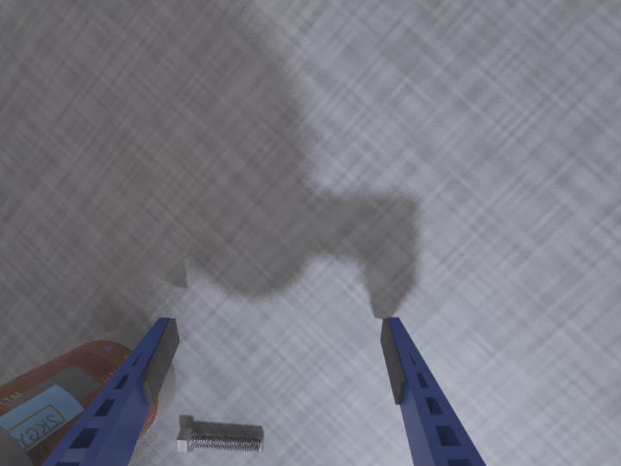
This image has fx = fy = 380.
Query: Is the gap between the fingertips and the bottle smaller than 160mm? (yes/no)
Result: Yes
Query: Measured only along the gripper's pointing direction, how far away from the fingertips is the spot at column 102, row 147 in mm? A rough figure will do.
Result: 58mm
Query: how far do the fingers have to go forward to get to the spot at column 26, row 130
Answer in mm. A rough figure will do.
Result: 68mm
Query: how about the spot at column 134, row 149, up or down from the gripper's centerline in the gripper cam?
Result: Up
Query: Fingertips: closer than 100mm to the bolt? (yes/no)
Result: Yes
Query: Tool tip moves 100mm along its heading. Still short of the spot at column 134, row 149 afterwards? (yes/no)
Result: No
